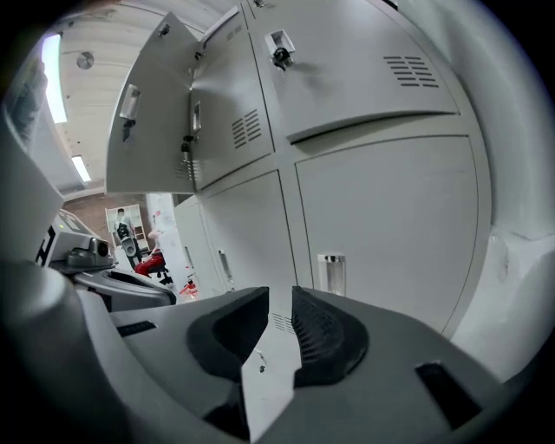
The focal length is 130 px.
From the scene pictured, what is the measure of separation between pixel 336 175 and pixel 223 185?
23.6 cm

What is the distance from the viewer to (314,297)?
88 mm

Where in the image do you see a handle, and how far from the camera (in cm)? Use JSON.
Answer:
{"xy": [329, 272], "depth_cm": 19.6}

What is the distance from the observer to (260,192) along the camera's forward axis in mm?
230

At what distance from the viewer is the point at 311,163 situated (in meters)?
0.17

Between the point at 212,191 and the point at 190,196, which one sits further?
the point at 190,196

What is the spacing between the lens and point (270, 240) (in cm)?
24.2

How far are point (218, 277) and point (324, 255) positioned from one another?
1.184 feet

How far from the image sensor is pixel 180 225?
483 millimetres

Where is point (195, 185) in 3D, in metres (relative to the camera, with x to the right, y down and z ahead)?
(-0.245, -0.118, 0.342)

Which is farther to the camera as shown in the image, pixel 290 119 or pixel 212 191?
pixel 212 191

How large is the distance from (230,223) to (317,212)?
0.662 feet

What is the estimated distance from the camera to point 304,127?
0.15 m

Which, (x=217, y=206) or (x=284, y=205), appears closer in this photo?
(x=284, y=205)

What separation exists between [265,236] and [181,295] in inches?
34.99

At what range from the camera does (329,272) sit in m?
0.20

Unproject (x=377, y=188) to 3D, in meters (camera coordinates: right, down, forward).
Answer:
(0.125, -0.046, 0.139)

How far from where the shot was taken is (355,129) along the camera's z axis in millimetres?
134
